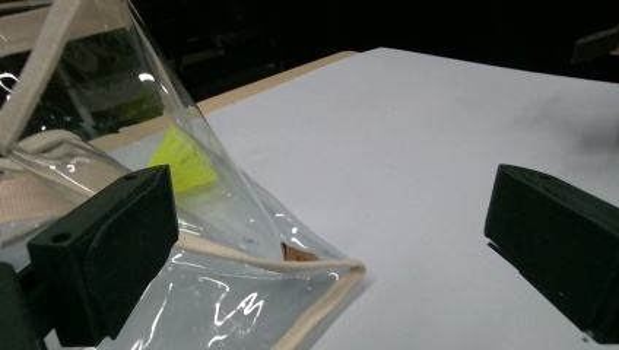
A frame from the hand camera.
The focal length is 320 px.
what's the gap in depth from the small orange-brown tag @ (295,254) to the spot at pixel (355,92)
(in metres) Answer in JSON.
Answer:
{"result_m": 0.288}
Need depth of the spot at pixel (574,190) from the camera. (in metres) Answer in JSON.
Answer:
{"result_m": 0.074}
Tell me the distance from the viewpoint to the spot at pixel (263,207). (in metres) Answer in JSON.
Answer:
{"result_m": 0.281}
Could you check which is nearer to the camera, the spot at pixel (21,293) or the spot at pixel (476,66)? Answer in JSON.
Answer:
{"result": "spot at pixel (21,293)"}
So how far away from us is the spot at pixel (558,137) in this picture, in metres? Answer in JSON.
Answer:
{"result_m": 0.366}
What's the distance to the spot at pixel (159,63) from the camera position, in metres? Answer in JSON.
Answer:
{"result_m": 0.295}
